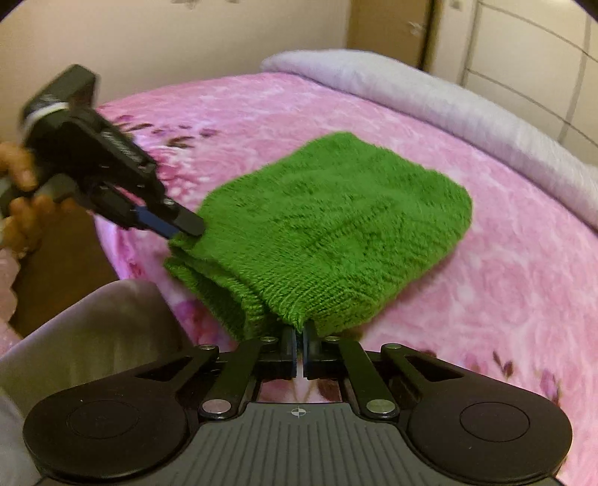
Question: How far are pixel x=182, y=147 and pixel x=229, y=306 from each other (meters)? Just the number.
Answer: 0.352

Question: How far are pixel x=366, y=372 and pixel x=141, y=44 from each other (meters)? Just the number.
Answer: 1.872

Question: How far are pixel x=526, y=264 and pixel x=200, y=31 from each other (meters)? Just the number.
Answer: 1.996

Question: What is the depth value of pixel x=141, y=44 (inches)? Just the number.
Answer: 42.3

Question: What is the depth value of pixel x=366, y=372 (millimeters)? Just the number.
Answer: 73

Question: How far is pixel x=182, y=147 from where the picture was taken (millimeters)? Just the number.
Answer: 404

